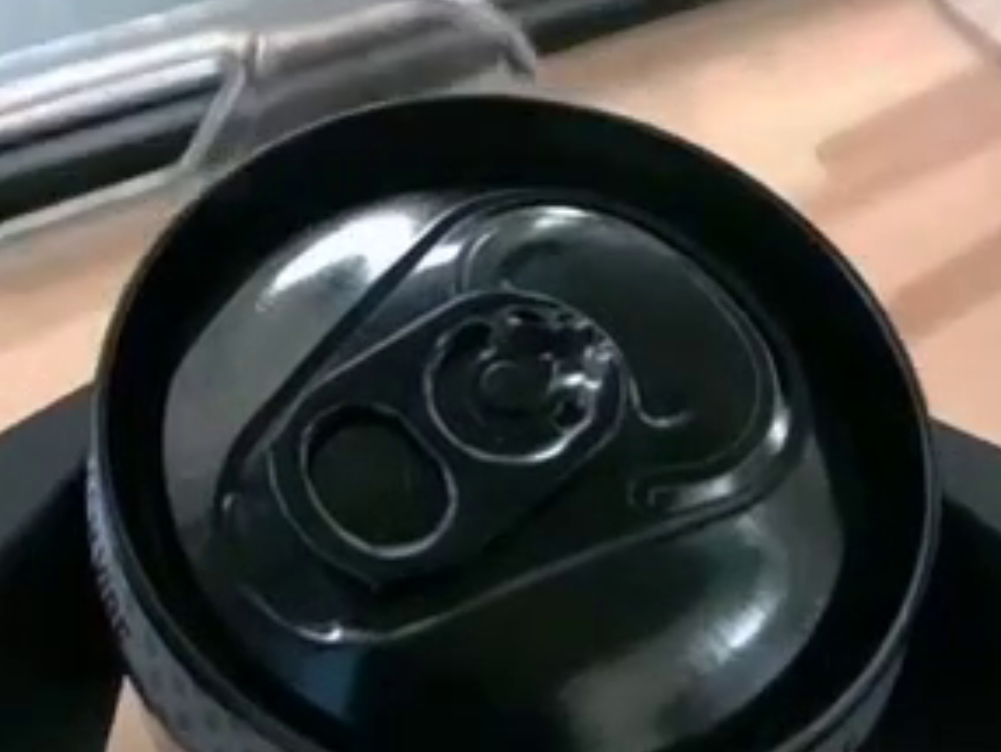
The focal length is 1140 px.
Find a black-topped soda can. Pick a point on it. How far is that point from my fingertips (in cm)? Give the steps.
Where the fingertips would meet: pixel (480, 420), depth ≈ 11.0 cm
Black-topped soda can: pixel (512, 473), depth ≈ 7.4 cm
Forward = object depth − fingertip depth = 7.4 − 11.0 = -3.6 cm
Right of the fingertips ≈ -0.1 cm
Down from the fingertips ≈ -0.3 cm
Total distance = √(forward² + right² + down²) = √((-3.6)² + (-0.1)² + (-0.3)²) = 3.6 cm
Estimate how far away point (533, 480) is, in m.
0.074
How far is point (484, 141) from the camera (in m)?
0.091
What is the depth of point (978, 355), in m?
0.310
